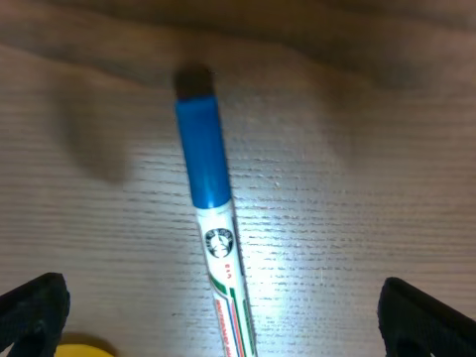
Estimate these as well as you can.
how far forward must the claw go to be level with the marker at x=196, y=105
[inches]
1.3 inches
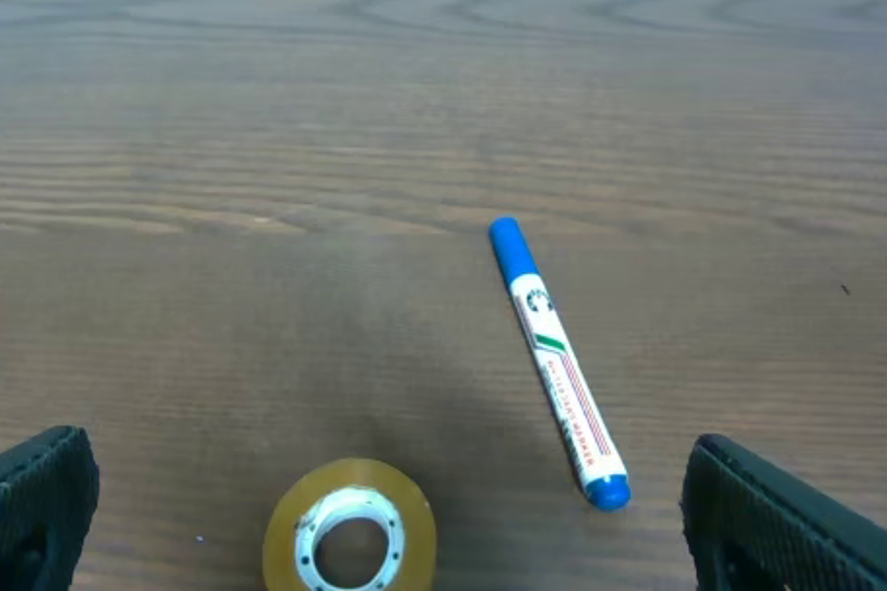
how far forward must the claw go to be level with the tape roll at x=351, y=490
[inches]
3.4 inches
